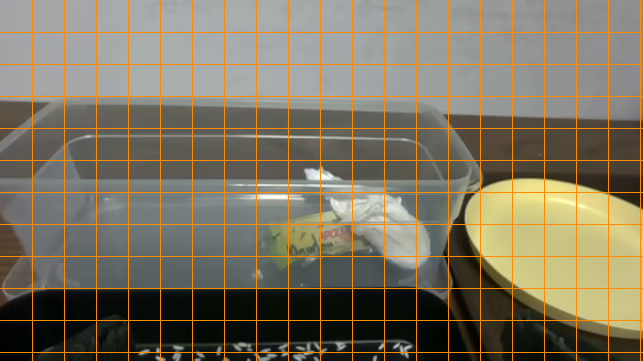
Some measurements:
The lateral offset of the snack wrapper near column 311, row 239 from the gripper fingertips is 3 millimeters left.
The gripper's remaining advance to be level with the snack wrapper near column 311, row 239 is 171 millimeters.
